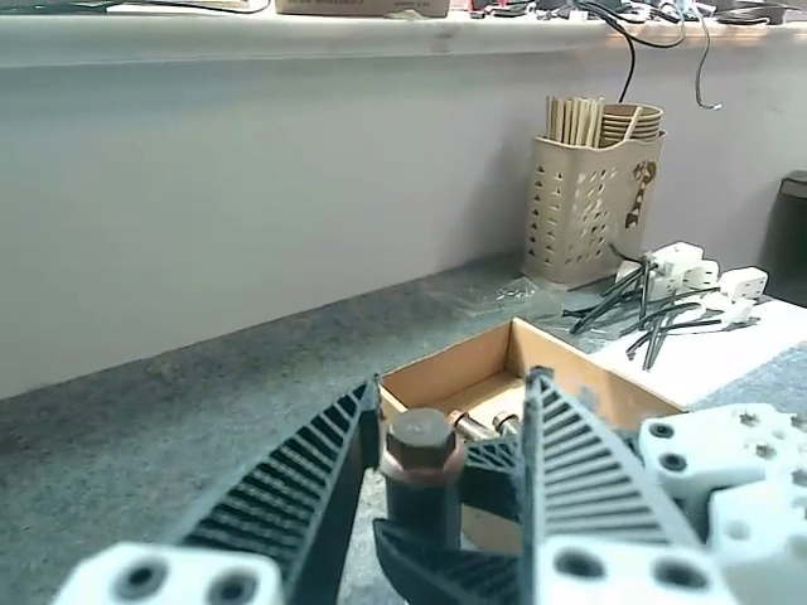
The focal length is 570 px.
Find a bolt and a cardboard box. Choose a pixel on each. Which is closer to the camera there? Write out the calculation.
Bolt: pixel (421, 440), depth ≈ 12.6 cm
Cardboard box: pixel (474, 377), depth ≈ 46.8 cm
Compare the depths: 12.6 < 46.8
Answer: bolt
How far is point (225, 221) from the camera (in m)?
0.498
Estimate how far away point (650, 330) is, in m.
0.552
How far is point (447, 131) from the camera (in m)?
0.602
